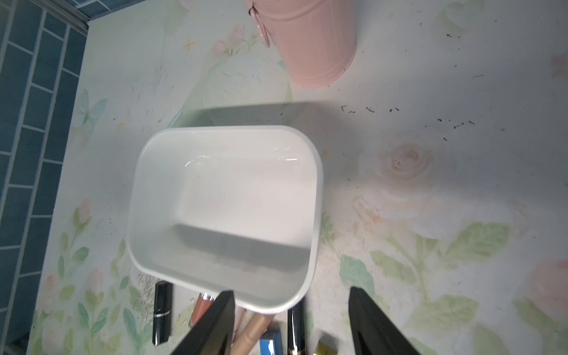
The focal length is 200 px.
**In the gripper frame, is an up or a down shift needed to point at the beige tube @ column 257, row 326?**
down

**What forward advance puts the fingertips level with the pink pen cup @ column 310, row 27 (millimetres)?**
about 157 mm

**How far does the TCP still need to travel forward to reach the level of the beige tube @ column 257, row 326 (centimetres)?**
about 7.8 cm

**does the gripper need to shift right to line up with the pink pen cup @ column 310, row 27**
yes

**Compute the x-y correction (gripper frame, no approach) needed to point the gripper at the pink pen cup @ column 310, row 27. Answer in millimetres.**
20 mm to the right, 125 mm up

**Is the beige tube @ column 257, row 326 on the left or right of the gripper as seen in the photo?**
left

